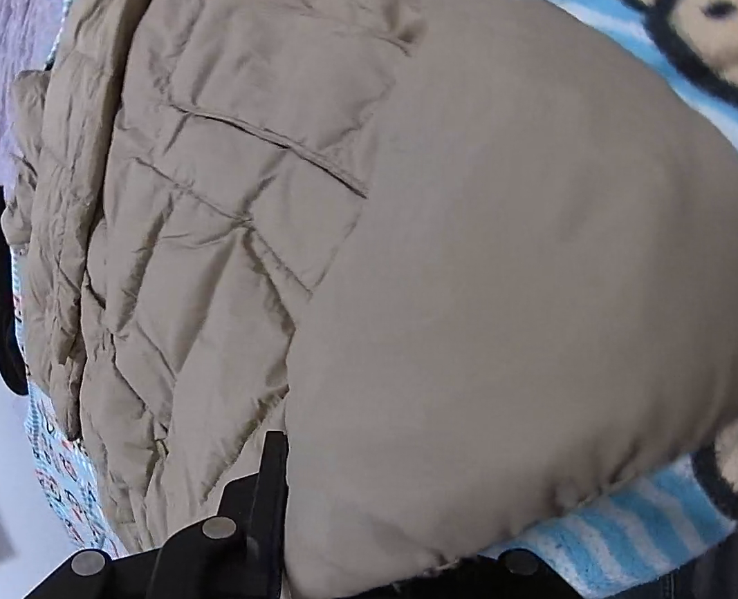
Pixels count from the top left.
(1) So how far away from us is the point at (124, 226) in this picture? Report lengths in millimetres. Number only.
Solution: 219
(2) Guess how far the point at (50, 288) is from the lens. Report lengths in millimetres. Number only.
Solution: 353
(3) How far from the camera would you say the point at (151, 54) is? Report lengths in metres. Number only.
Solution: 0.185
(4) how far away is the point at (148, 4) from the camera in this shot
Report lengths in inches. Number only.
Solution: 7.4
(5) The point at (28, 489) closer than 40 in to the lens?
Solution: No
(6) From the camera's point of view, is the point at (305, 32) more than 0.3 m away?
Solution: No
